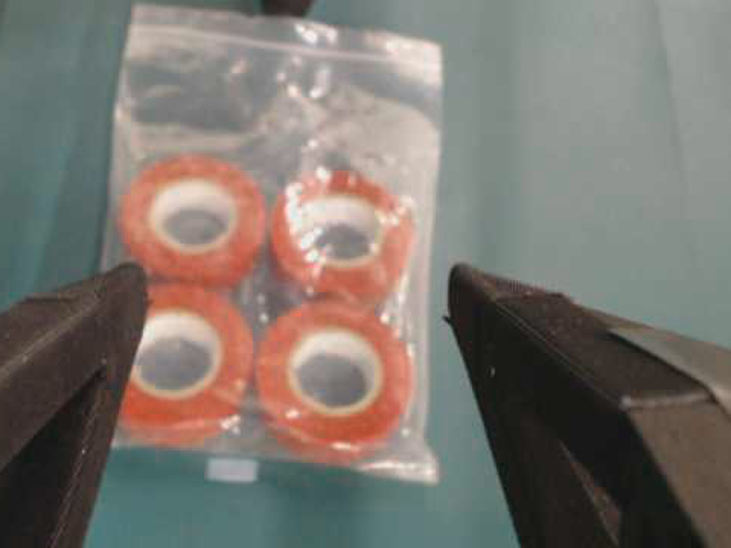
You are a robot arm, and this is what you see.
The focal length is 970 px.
Prompt: Along the viewing direction, how far away is the spot at pixel [262, 521]? I need it in millimetres.
Response: About 334 millimeters from the camera.

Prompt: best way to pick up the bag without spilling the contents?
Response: Check that the top is sealed, then pinch a loose part of the plastic and lift slowly.

Prompt: Depth to the teal table @ [625, 107], please. I need it in millimetres.
Response: I'd estimate 464 millimeters.

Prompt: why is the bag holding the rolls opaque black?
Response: It isn't, it's clear plastic.

Prompt: At what distance from the camera does the spot at pixel [203, 8] appear? I need it in millimetres.
Response: Approximately 457 millimeters.

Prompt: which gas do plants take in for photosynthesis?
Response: Carbon dioxide

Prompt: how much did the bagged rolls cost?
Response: I can't tell the price from the photo.

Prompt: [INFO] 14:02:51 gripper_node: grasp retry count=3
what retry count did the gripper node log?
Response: 3 retries

Prompt: does the spot at pixel [434, 224] sit closer to the lens than the spot at pixel [614, 46] does
Return a boolean.
Response: True

